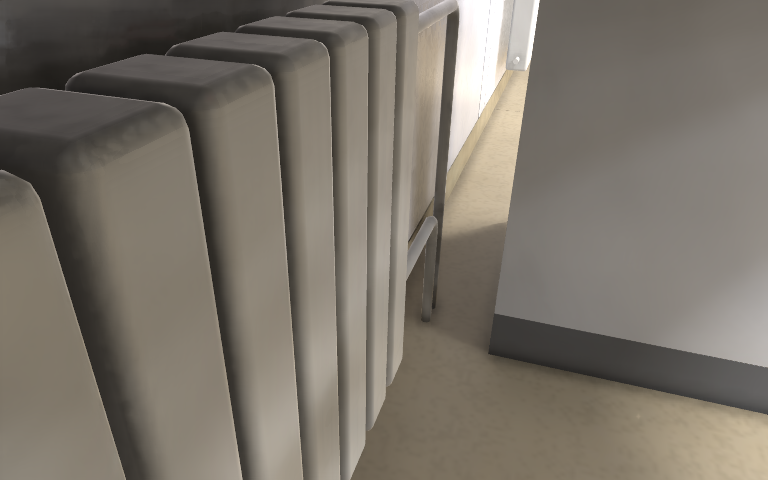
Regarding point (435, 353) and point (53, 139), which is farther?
point (435, 353)

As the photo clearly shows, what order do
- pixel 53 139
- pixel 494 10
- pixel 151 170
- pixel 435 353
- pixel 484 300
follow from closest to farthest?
1. pixel 53 139
2. pixel 151 170
3. pixel 435 353
4. pixel 484 300
5. pixel 494 10

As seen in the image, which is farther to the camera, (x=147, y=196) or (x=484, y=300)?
(x=484, y=300)

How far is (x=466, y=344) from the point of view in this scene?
3.783 ft

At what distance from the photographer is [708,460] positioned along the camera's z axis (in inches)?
36.00

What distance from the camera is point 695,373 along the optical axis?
1.009 meters

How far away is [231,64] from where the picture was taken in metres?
0.302

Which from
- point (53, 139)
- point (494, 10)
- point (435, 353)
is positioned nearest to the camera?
point (53, 139)

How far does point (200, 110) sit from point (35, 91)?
0.070 m

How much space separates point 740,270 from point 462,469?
543 mm

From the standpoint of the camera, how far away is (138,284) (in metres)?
0.228

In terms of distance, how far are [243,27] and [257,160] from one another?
0.159 metres

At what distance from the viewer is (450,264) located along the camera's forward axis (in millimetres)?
1421

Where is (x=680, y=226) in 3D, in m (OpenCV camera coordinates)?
(0.470, -0.021, 0.896)

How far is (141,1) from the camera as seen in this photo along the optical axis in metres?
0.382

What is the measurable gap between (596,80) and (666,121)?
11.9 cm

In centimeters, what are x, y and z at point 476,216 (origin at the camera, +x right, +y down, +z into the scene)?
(27.1, -6.9, 165.7)

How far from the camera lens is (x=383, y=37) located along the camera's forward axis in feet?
1.563

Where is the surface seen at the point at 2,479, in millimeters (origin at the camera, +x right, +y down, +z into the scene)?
(-122, 76, 180)

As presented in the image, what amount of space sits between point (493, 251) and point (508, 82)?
185.1 centimetres

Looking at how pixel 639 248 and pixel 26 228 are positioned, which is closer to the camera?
pixel 26 228

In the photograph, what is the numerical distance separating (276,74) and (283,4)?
0.282 metres

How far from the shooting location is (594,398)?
1.029 m
